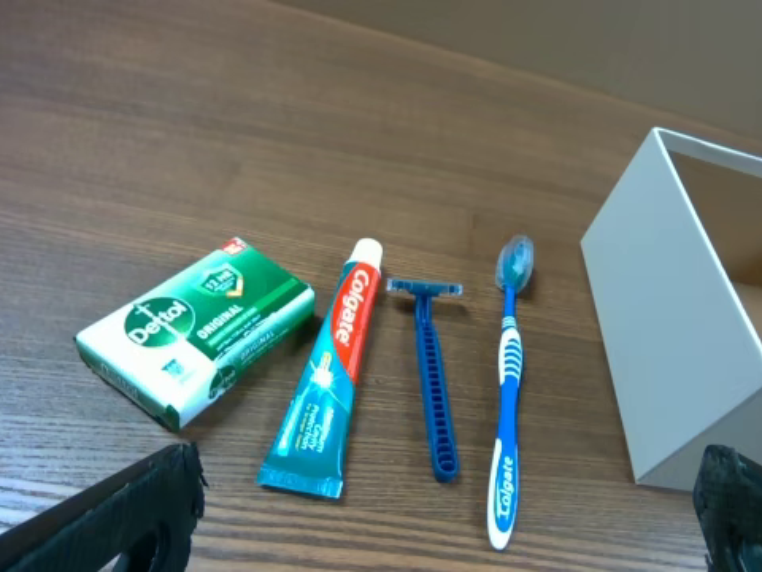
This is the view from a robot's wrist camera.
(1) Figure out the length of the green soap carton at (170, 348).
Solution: Around 8.6 cm, longest side.
